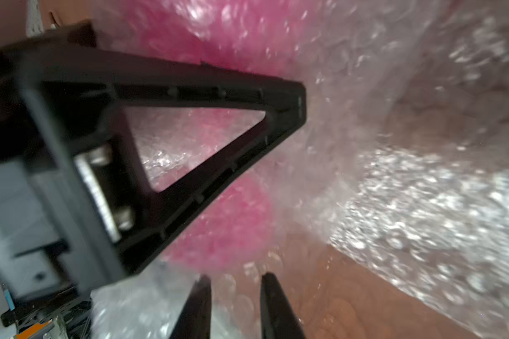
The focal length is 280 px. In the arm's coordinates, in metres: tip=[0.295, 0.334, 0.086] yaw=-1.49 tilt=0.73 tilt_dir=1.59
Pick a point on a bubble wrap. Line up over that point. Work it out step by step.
Bubble wrap: pixel (459, 39)
Spot straight below the gripper: (335, 192)
Error right in the picture ≈ 0.033 m
Error up in the picture ≈ 0.075 m
Picture right, in the arm's axes = (cos(yaw), sin(yaw)) = (cos(-1.49), sin(-1.49)) = (0.081, -0.997)
Picture up, in the arm's axes = (-sin(yaw), cos(yaw)) = (0.997, 0.081)
Move = error right × picture right + error up × picture up = 0.033 × (0.081, -0.997) + 0.075 × (0.997, 0.081) = (0.077, -0.027) m
Target = tip + move = (0.295, 0.334) + (0.077, -0.027) = (0.372, 0.307) m
Length of the move = √(0.077² + (-0.027)²) = 0.082 m
Lined up already (within 0.02 m)? 0.082 ≥ 0.02, so no
